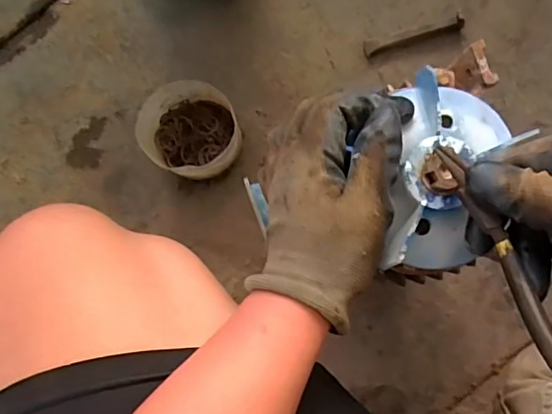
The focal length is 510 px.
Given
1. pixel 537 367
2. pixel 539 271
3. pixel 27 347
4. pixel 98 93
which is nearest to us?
pixel 539 271

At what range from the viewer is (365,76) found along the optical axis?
73.3cm

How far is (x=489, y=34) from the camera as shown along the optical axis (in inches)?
28.95

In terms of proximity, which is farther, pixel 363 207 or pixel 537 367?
pixel 537 367

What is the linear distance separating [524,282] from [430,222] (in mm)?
81

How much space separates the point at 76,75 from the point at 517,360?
2.443 ft

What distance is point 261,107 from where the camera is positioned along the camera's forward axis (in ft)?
2.455

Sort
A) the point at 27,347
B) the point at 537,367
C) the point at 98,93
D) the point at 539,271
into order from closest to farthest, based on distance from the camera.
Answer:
the point at 539,271 → the point at 27,347 → the point at 537,367 → the point at 98,93

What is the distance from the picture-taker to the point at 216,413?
0.268 metres

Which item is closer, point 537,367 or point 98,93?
point 537,367

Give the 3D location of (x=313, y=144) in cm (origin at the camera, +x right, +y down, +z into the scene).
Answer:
(2.4, -4.0, 32.7)

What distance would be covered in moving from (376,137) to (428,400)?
519 millimetres

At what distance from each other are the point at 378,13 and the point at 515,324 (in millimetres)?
487

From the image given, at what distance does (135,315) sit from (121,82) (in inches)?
19.40

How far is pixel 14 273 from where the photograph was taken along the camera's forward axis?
347 mm

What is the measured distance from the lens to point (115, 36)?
2.438ft

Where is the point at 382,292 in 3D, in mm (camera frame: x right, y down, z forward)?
(152, 122, 722)

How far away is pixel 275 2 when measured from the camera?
29.36 inches

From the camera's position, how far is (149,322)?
13.56 inches

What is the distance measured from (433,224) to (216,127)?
1.379 feet

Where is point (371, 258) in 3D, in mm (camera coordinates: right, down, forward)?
(59, 31, 312)

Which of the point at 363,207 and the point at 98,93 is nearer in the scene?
the point at 363,207

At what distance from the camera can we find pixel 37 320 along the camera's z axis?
0.330 metres
